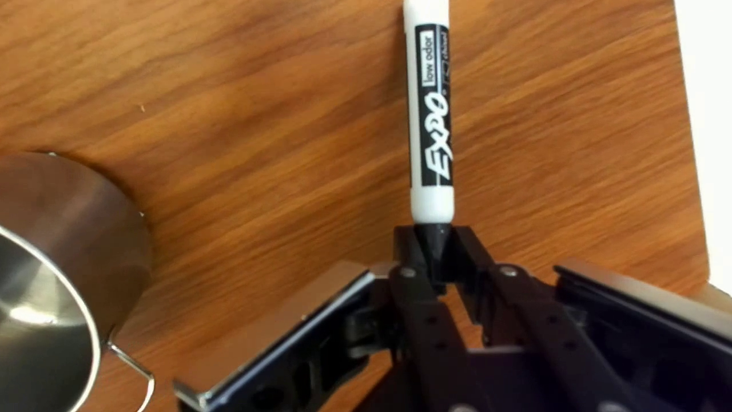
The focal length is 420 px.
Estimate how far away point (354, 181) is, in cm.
20.0
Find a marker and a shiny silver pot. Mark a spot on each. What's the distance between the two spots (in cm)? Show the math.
Marker: at (433, 175), depth ~ 16.3 cm
Shiny silver pot: at (75, 239), depth ~ 14.5 cm
Difference across the image ~ 12.8 cm
Depth difference = 16.3 - 14.5 = 1.8 cm
Total distance = sqrt(difference across the image**2 + depth difference**2) = sqrt(12.8**2 + 1.8**2) = 12.9 cm
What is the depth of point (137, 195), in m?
0.19
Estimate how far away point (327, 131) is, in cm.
19.1
